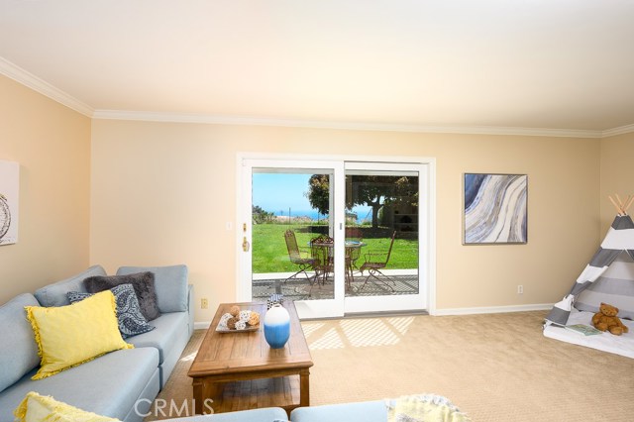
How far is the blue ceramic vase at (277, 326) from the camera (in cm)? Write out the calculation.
Opposite edges: (277, 303), (277, 348)
Real span ≈ 30.9 cm
Apparent span = 348 − 303 = 45 px
Focal length ≈ 310 px
Depth = focal length × real span / apparent span = 310 × 30.9 / 45 = 212.9 cm
